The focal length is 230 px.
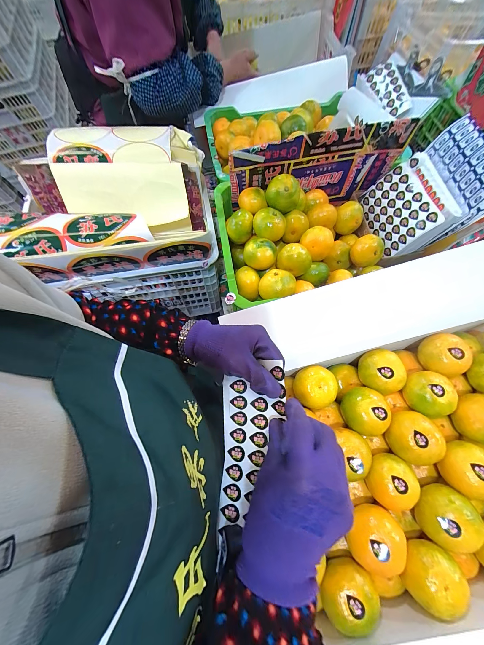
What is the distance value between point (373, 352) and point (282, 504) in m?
0.28

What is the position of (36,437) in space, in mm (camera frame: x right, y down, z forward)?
(-113, 63, 126)

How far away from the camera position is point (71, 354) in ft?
0.57

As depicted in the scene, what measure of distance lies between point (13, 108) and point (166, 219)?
1.10 m

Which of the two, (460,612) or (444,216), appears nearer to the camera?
(460,612)

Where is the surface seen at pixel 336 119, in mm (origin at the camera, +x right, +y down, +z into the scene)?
(228, -487, 549)

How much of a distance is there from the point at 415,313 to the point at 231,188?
431 mm

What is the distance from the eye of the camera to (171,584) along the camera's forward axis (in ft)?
0.51

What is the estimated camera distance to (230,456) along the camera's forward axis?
283mm

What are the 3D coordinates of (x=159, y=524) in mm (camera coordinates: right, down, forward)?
(-51, 126, 142)

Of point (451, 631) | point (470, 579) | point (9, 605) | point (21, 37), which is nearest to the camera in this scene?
point (9, 605)

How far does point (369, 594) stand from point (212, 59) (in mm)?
1059

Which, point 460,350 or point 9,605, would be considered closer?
point 9,605

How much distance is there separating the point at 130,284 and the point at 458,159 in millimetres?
727

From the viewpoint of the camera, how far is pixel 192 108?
65.7 centimetres

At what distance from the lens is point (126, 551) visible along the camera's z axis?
116 mm

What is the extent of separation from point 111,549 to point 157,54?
0.79 metres

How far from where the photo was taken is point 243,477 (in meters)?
0.27

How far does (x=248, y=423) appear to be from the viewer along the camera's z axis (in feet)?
0.94

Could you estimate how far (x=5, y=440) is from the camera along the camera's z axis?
11.8cm

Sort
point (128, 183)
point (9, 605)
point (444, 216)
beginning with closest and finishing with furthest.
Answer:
point (9, 605) → point (444, 216) → point (128, 183)

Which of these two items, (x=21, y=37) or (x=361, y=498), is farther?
(x=21, y=37)

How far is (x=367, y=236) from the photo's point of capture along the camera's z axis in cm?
47.7
